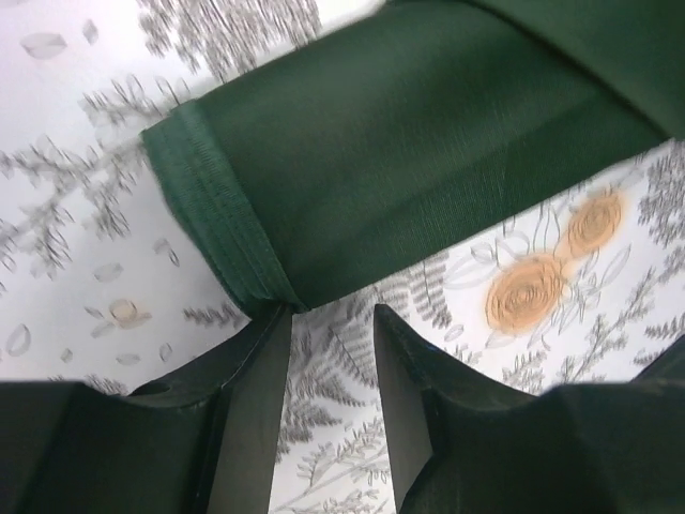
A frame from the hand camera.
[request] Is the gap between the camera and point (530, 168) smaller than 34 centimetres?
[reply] yes
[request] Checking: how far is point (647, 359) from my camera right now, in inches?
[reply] 9.1 inches
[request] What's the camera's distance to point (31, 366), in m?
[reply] 0.134 metres
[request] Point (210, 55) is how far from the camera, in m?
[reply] 0.111 metres
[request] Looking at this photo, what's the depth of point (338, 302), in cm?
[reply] 15.7 centimetres
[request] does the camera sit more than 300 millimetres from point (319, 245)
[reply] no
